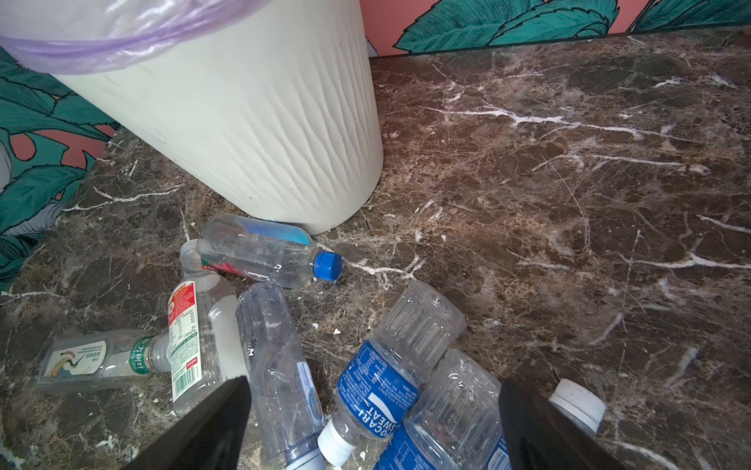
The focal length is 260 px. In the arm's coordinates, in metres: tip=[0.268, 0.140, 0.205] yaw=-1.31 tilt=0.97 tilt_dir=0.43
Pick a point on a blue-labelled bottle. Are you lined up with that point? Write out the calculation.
Blue-labelled bottle: at (381, 379)
Going straight down, the gripper lands at: (411, 392)
Error right in the image ≈ -0.021 m
Error up in the image ≈ 0.009 m
Image right, in the arm's axes = (cos(yaw), sin(yaw)) = (cos(-1.31), sin(-1.31)) = (0.258, -0.966)
Image up, in the arm's axes = (-sin(yaw), cos(yaw)) = (0.966, 0.258)
Move = error right * image right + error up * image up = -0.021 * (0.258, -0.966) + 0.009 * (0.966, 0.258) = (0.003, 0.023) m
Goal = tip + move = (0.268, 0.140) + (0.003, 0.023) = (0.271, 0.163) m
Length of the move = sqrt(0.003^2 + 0.023^2) = 0.023 m
Lined up (within 0.02 m)? 0.023 >= 0.02, so no
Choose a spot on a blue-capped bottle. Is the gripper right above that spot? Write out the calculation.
Blue-capped bottle: at (262, 250)
Going straight down, the gripper lands at: (411, 392)
Error right in the image ≈ -0.157 m
Error up in the image ≈ 0.133 m
Image right, in the arm's axes = (cos(yaw), sin(yaw)) = (cos(-1.31), sin(-1.31)) = (0.258, -0.966)
Image up, in the arm's axes = (-sin(yaw), cos(yaw)) = (0.966, 0.258)
Move = error right * image right + error up * image up = -0.157 * (0.258, -0.966) + 0.133 * (0.966, 0.258) = (0.088, 0.186) m
Goal = tip + move = (0.268, 0.140) + (0.088, 0.186) = (0.356, 0.326) m
Length of the move = sqrt(0.088^2 + 0.186^2) = 0.206 m
Lined up (within 0.02 m)? 0.206 >= 0.02, so no
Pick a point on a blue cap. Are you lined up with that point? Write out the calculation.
Blue cap: at (327, 268)
Going straight down, the gripper lands at: (411, 392)
Error right in the image ≈ -0.084 m
Error up in the image ≈ 0.112 m
Image right, in the arm's axes = (cos(yaw), sin(yaw)) = (cos(-1.31), sin(-1.31)) = (0.258, -0.966)
Image up, in the arm's axes = (-sin(yaw), cos(yaw)) = (0.966, 0.258)
Move = error right * image right + error up * image up = -0.084 * (0.258, -0.966) + 0.112 * (0.966, 0.258) = (0.087, 0.110) m
Goal = tip + move = (0.268, 0.140) + (0.087, 0.110) = (0.355, 0.250) m
Length of the move = sqrt(0.087^2 + 0.110^2) = 0.140 m
Lined up (within 0.02 m)? 0.140 >= 0.02, so no
